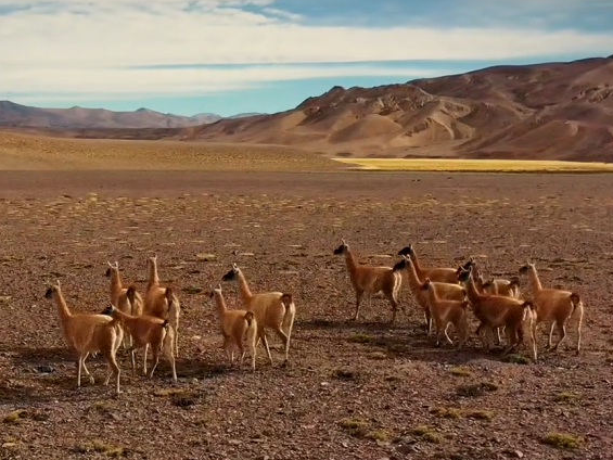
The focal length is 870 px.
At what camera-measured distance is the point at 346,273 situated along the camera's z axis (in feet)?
68.2

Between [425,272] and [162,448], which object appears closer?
[162,448]

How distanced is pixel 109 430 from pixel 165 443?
31.2 inches

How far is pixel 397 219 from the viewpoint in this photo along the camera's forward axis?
3604cm

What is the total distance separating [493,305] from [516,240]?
612 inches

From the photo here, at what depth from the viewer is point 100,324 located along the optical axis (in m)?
10.9

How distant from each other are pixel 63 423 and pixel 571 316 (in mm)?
7848

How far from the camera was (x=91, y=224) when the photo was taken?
32153mm

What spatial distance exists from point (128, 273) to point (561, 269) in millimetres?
10711

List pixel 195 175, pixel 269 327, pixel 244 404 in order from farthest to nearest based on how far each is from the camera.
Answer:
pixel 195 175
pixel 269 327
pixel 244 404

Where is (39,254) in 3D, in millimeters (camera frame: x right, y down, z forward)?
(-7338, 665, 23281)

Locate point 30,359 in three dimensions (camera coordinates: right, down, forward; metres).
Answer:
(-4.09, 1.92, 12.50)

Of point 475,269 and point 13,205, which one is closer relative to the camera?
point 475,269

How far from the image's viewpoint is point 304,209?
41015 millimetres

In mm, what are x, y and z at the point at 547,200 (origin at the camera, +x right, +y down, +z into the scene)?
(12758, -1568, 47854)

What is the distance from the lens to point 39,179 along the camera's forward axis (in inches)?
2606

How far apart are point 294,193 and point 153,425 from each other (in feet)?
145

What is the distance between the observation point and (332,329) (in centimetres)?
1516

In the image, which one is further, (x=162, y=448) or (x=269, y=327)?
(x=269, y=327)

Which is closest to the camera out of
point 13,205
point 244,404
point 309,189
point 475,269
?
point 244,404

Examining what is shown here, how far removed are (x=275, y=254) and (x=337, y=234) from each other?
19.4 feet

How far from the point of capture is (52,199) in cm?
4565

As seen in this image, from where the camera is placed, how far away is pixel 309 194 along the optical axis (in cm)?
5261
